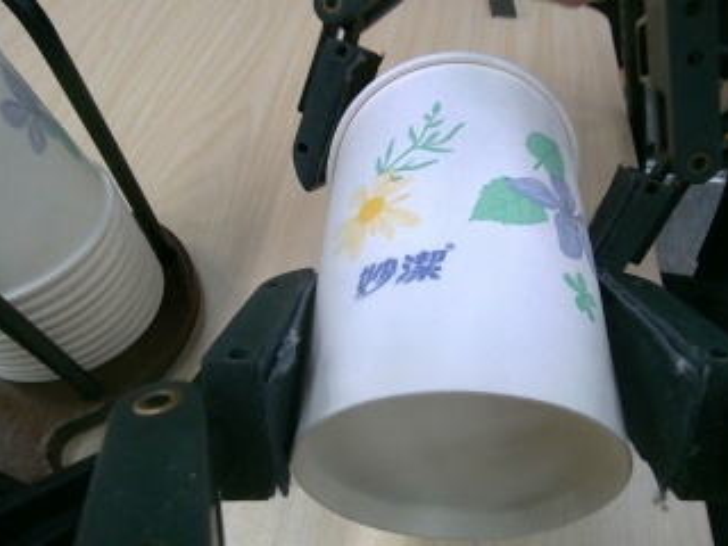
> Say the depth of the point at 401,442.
about 7.0 cm
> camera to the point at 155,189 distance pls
about 27.1 cm
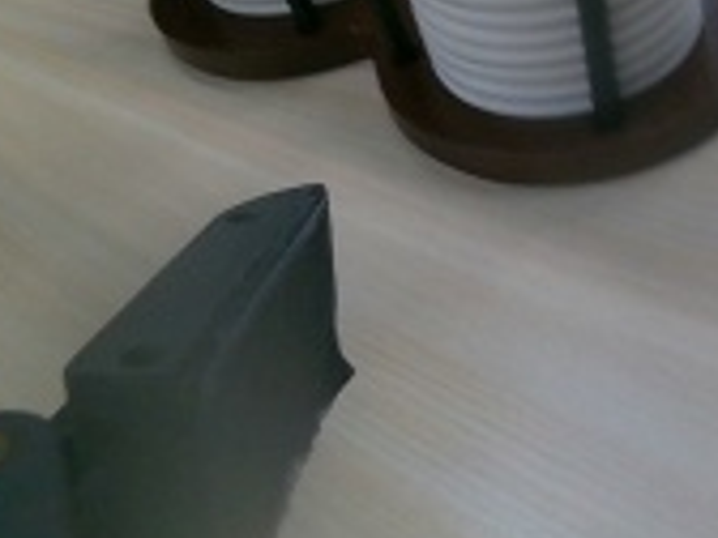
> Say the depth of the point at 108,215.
about 26.3 cm
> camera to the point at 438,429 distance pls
about 18.8 cm
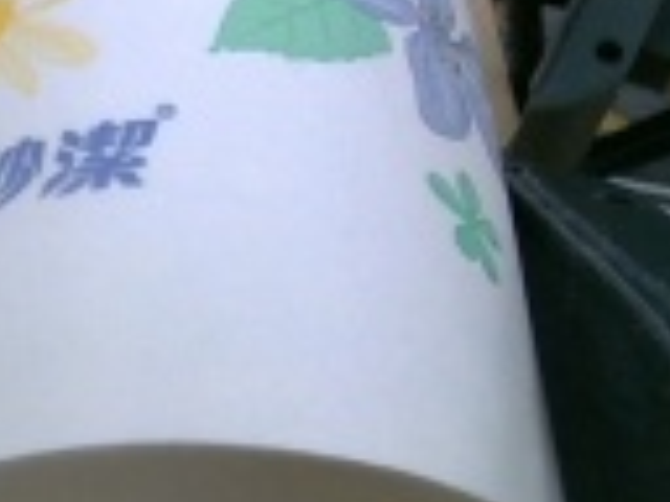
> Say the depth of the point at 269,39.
about 7.6 cm
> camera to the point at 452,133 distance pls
about 8.3 cm
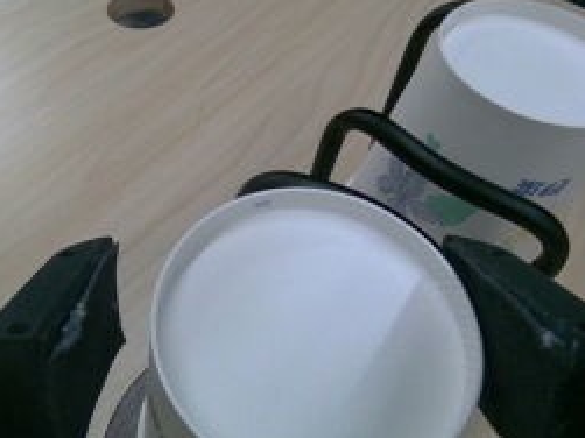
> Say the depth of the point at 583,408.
about 7.0 cm
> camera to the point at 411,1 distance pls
about 42.1 cm
